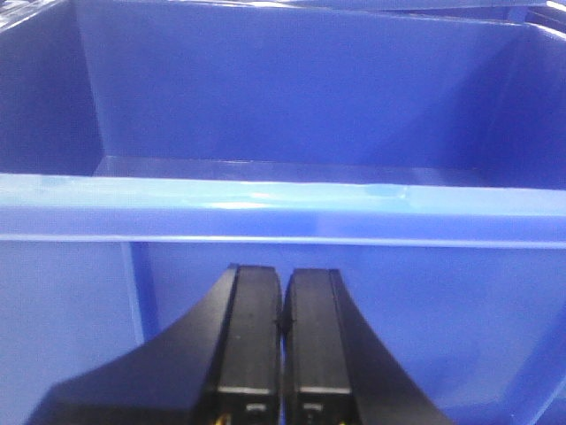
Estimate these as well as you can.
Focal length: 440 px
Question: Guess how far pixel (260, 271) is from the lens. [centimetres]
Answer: It's roughly 11.8 cm from the lens.

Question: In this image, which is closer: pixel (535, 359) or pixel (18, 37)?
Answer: Pixel (535, 359) sits closer.

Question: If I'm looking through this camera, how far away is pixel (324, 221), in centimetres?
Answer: 12.6 cm.

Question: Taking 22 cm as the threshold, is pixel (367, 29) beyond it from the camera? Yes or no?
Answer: Yes.

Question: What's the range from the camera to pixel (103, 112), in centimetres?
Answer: 46.2 cm or so.

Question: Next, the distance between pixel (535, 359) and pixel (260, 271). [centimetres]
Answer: I'd say 18.3 cm.

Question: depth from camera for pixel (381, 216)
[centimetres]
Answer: Approximately 12.8 cm.

